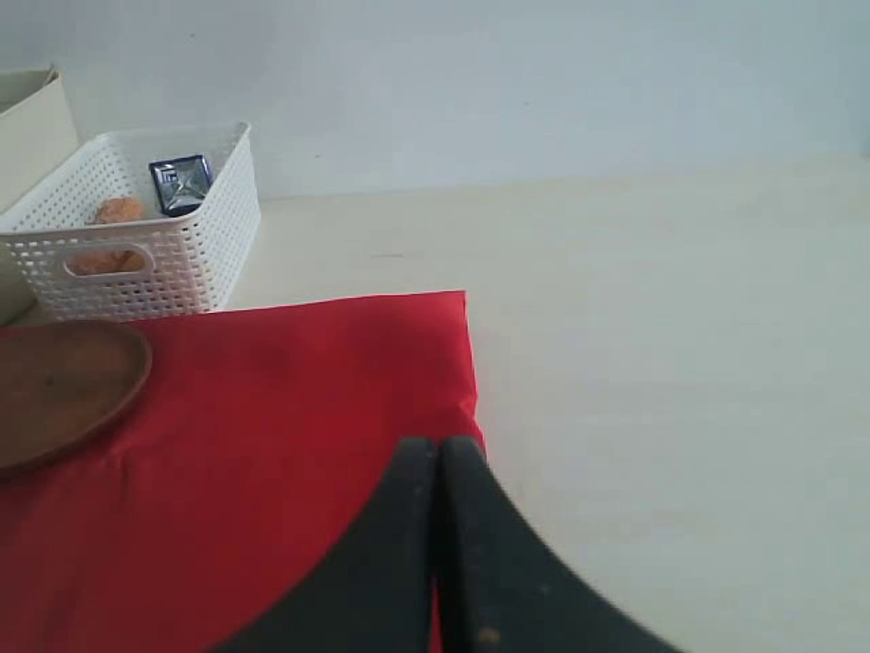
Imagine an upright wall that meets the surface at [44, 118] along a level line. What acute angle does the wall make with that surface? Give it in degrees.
6
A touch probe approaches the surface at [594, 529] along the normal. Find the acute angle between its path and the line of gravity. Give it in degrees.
0
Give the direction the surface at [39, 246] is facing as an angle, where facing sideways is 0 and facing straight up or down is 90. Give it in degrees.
9
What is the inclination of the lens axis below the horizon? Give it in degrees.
35
